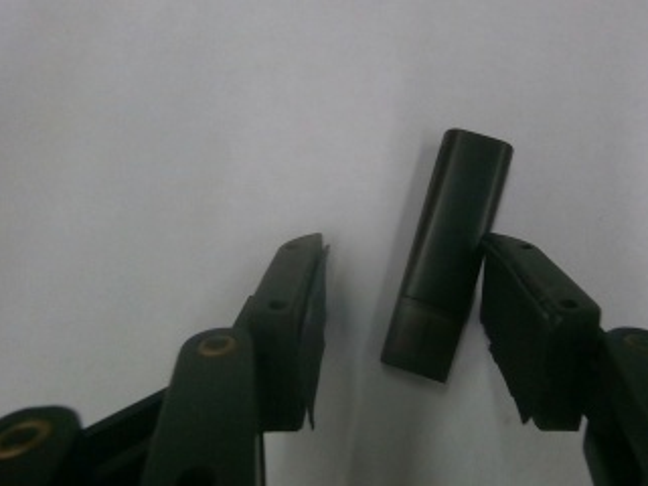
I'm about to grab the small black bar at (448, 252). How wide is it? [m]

A gripper closing on the small black bar at (448, 252) needs an opening of about 0.016 metres.

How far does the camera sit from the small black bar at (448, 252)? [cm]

The camera sees the small black bar at (448, 252) at a depth of 10.7 centimetres.

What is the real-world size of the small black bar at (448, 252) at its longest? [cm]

The estimate for the length of the small black bar at (448, 252) is 6.1 centimetres.

